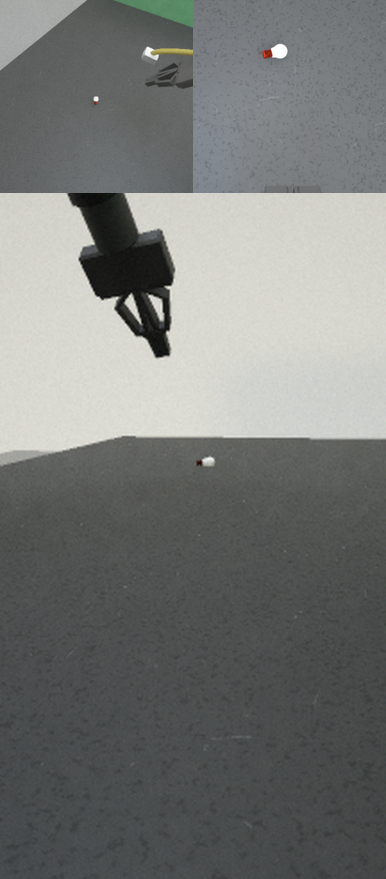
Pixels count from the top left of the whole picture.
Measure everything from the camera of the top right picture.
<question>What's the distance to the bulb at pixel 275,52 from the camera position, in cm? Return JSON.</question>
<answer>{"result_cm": 32.3}</answer>
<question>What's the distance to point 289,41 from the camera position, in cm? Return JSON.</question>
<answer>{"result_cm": 35.0}</answer>
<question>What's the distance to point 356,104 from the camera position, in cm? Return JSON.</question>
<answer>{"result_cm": 34.5}</answer>
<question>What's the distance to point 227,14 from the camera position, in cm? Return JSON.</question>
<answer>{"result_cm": 34.1}</answer>
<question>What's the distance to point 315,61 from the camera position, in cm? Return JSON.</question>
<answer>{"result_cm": 35.0}</answer>
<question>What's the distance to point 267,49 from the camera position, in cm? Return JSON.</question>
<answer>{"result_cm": 33.9}</answer>
